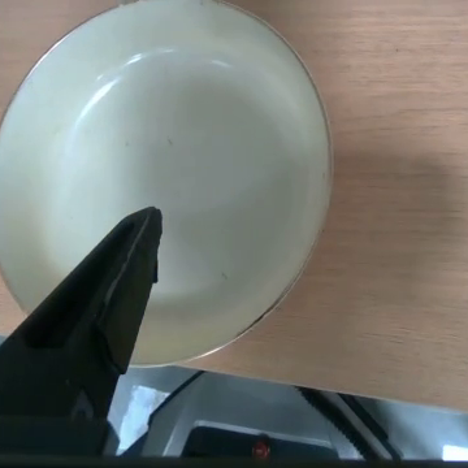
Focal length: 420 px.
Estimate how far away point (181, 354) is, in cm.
16.3
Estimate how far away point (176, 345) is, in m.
0.166
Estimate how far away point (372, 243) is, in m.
0.161
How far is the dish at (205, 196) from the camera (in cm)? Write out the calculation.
Real size ≈ 14.0 cm
Edge pixels: (12, 101), (311, 248)
Size in pixels = √((311 - 12)² + (248 - 101)²) = 333 px
Depth = focal length · real size / size in pixels = 420 · 14.0 / 333 = 17.7 cm
